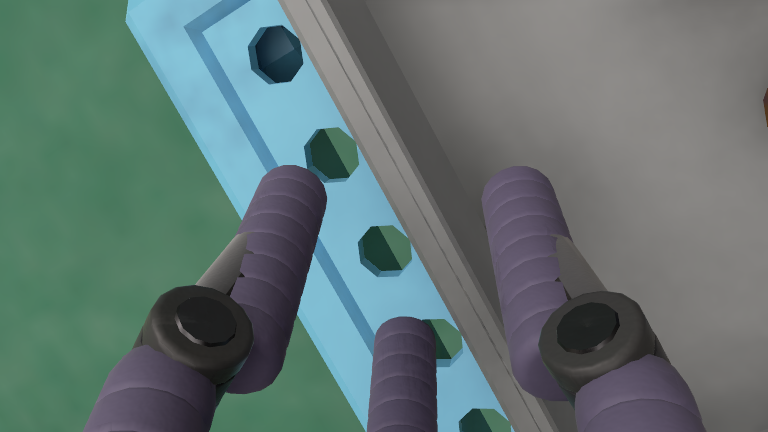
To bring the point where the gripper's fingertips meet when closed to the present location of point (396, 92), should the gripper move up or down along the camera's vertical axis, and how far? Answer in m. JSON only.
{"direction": "up", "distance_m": 0.040}

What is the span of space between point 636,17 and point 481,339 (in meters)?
0.079

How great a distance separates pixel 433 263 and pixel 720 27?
82mm

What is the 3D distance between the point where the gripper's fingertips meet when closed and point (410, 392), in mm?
22

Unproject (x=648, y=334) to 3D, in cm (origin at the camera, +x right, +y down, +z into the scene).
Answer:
(3.2, 1.4, 8.1)

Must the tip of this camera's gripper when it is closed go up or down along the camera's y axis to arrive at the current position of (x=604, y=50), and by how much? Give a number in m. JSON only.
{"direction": "up", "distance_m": 0.050}

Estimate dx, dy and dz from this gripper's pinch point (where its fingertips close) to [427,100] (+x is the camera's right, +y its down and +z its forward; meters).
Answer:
(0.007, -0.041, 0.035)

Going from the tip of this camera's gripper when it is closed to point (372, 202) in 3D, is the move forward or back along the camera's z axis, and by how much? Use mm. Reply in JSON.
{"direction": "forward", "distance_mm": 51}

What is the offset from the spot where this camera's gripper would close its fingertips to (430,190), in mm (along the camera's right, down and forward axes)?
(6, -18, 7)

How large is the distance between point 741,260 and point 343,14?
0.356ft

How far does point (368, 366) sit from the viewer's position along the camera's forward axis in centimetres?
19.5

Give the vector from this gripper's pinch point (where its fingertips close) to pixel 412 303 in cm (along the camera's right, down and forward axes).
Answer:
(0.4, 1.2, 5.7)

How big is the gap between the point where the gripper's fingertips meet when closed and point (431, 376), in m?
0.023

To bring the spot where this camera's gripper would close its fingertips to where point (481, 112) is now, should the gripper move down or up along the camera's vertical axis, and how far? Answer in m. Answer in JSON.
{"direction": "up", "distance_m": 0.038}

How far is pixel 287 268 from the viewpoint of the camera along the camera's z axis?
105mm

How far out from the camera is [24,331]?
2.575ft

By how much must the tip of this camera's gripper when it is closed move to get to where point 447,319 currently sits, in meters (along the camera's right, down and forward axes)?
(0.014, 0.016, 0.056)

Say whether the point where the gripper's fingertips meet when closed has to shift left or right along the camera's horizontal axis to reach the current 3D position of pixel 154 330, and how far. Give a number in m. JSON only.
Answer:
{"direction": "left", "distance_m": 0.032}

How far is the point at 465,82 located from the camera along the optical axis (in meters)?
0.161

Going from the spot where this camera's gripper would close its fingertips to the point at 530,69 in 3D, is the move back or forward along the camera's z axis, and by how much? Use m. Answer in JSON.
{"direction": "forward", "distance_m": 0.028}
